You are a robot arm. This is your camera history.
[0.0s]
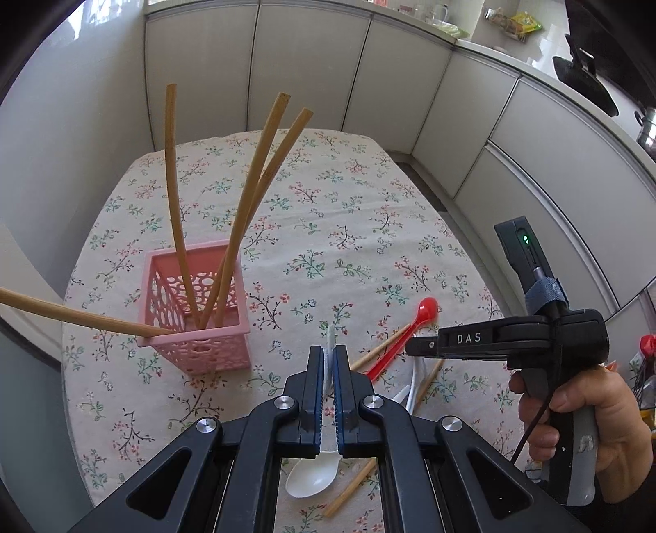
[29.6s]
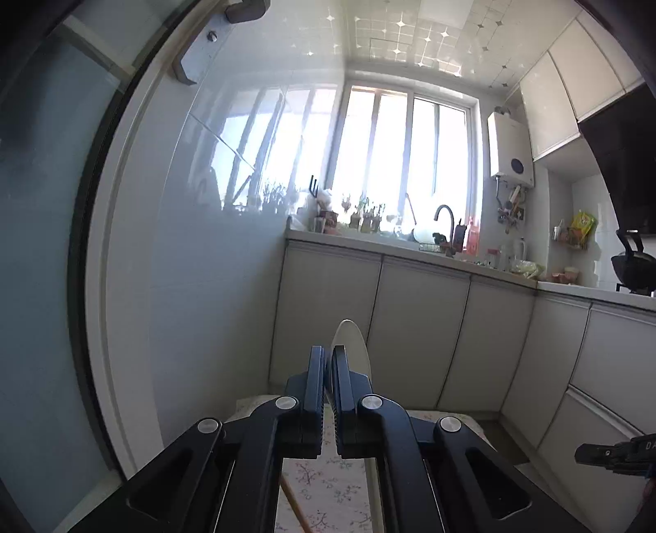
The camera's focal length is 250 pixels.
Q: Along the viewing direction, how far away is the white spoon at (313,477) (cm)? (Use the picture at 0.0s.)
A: 17.9 centimetres
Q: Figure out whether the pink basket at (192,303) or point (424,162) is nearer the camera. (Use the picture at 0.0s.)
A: the pink basket at (192,303)
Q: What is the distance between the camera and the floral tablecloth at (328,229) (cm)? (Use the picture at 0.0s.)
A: 36.1 centimetres
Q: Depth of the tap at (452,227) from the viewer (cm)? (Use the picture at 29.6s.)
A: 134.1 centimetres
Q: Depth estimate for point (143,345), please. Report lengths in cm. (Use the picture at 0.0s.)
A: 12.5 centimetres
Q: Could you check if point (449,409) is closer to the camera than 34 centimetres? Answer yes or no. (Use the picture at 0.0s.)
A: yes
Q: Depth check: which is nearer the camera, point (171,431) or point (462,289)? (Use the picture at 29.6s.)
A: point (171,431)
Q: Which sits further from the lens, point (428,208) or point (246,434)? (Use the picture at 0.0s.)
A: point (428,208)
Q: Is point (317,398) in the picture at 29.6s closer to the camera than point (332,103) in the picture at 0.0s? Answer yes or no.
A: yes
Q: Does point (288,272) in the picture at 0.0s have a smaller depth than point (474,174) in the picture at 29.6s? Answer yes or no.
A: yes
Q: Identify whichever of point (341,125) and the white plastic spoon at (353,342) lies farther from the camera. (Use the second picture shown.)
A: point (341,125)
